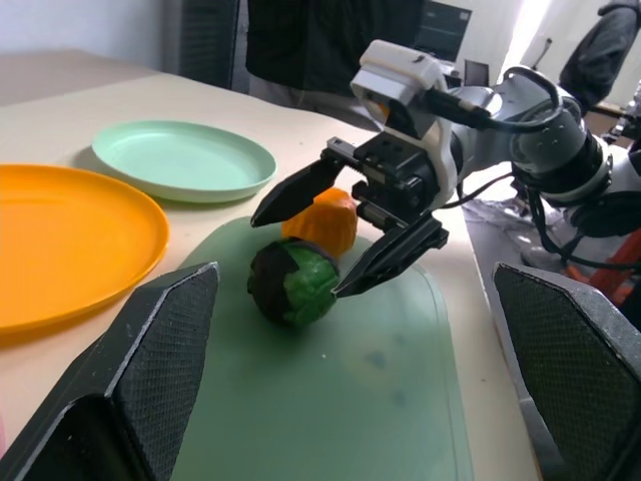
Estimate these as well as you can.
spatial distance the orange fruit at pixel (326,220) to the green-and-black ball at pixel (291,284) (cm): 9.3
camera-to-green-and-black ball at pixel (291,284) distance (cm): 23.5
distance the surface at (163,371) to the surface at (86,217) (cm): 30.0
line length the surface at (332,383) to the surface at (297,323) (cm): 4.1
